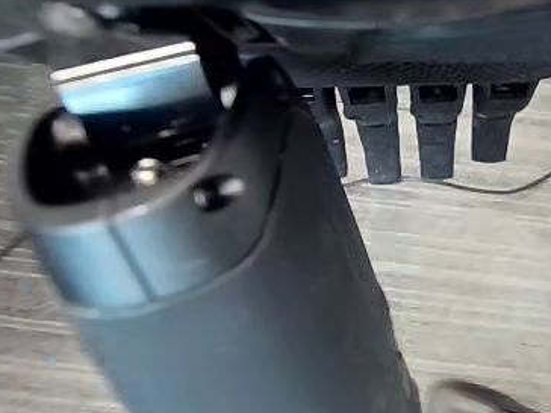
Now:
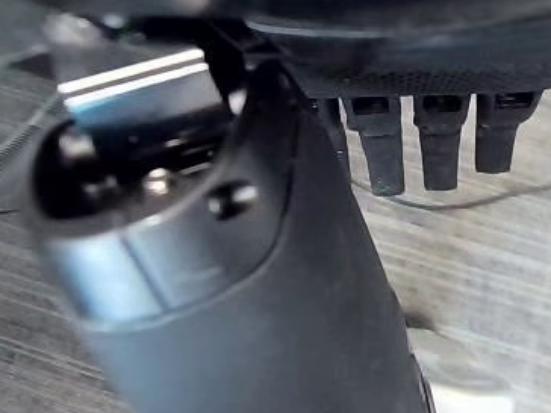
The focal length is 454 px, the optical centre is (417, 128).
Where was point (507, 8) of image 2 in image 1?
on the gripper
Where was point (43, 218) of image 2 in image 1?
on the gripper
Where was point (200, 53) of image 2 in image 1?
moved
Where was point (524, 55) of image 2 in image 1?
on the gripper
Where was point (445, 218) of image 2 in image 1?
hidden
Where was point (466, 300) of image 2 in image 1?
hidden
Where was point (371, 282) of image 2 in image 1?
on the gripper
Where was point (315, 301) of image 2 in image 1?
on the gripper
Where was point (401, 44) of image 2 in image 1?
on the gripper
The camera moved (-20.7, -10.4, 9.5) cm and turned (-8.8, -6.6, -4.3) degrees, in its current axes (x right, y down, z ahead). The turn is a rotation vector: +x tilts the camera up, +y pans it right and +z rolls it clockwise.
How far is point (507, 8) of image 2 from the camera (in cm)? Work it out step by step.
In image 1: it moves with the camera, so can't triangulate
Depth by eye ≈ 6.1 cm
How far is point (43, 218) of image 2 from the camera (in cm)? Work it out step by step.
In image 1: it moves with the camera, so can't triangulate
Depth by eye ≈ 4.9 cm
